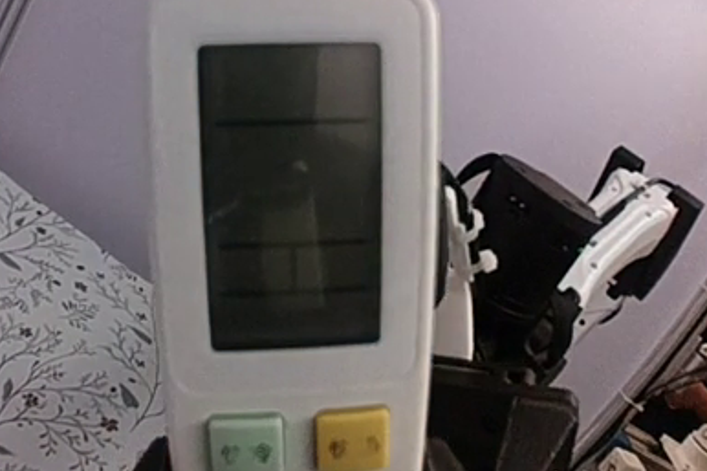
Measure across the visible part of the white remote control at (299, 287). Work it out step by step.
Physical span ≈ 3.6 cm
Opposite edges: (156, 287), (433, 287)
Apparent span = 433 - 156 = 277 px
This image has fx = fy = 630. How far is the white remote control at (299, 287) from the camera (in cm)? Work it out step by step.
Distance = focal length · physical span / apparent span = 630 · 3.6 / 277 = 8.2 cm
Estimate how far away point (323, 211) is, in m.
0.077
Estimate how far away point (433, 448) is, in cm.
8.7
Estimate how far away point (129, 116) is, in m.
0.819
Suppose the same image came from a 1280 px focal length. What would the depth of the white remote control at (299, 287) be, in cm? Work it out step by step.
Distance = focal length · physical span / apparent span = 1280 · 3.6 / 277 = 16.6 cm
